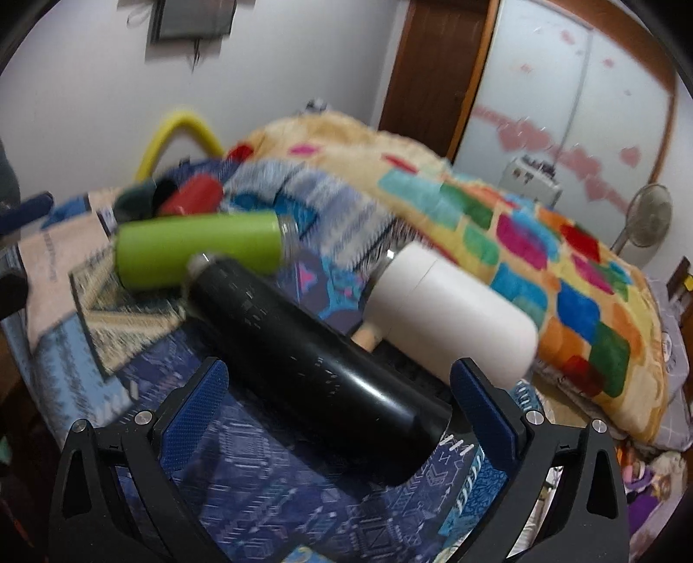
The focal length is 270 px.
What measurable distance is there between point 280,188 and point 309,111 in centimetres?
144.3

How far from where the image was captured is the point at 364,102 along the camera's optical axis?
2123 mm

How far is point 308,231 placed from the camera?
0.48 meters

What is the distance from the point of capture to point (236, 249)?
0.23 metres

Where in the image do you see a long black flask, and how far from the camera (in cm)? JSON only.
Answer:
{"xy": [312, 364], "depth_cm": 13.8}

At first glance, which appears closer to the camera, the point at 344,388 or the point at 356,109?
the point at 344,388

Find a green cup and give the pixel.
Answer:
[195, 248]

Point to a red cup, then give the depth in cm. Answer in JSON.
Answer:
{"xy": [193, 196], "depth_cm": 26.7}

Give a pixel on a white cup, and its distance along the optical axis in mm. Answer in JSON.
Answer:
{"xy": [451, 307], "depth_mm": 173}

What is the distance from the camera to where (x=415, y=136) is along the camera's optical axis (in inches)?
90.00

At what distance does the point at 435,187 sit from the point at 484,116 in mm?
1535

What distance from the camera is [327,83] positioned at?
1.61m

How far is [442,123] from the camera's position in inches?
80.72

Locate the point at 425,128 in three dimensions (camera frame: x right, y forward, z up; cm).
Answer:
(84.4, 217.4, 154.0)

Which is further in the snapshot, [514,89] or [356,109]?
[356,109]

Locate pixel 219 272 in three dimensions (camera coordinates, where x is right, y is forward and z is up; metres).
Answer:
(-0.082, 0.172, 0.010)

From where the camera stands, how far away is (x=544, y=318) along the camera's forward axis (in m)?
0.40

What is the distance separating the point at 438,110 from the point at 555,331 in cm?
243.4

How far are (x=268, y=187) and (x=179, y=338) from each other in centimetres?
41.3

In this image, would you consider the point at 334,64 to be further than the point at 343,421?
Yes

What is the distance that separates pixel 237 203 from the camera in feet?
1.84
